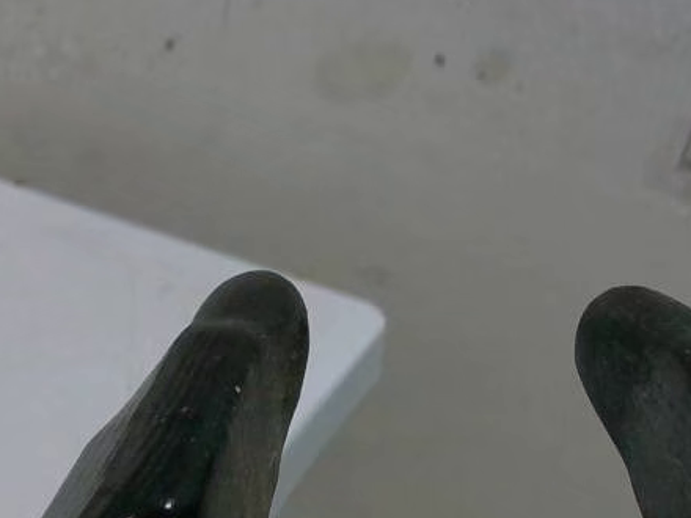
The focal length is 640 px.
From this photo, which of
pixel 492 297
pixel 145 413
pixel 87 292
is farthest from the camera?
pixel 492 297

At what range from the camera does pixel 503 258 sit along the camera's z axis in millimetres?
511

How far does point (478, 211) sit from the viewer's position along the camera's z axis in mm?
506

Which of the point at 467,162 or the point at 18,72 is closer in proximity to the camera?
the point at 467,162

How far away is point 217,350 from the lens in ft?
0.242

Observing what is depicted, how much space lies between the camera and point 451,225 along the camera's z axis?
0.520 metres

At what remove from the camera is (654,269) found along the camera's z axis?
46.2 cm

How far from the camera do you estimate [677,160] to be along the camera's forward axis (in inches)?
16.88

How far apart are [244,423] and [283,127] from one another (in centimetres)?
50.3

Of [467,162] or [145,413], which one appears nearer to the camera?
[145,413]

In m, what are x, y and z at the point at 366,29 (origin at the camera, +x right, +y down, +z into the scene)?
(0.017, -0.178, 0.492)

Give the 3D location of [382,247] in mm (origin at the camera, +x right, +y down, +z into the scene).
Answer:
(33, -10, 554)

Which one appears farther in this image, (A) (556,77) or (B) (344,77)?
(B) (344,77)

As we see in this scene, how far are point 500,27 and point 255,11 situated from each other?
203 millimetres

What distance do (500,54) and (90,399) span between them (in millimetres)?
349

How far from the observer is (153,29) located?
0.575 metres

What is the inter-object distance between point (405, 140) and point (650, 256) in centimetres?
20.9

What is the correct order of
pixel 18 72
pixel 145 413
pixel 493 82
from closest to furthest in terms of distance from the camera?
1. pixel 145 413
2. pixel 493 82
3. pixel 18 72

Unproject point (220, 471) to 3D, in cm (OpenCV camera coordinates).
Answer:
(-1.2, 2.1, 6.3)

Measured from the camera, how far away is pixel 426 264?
542 mm

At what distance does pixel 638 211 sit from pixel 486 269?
0.128 meters

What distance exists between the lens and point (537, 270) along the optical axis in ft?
1.649

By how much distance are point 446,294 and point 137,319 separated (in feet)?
0.855
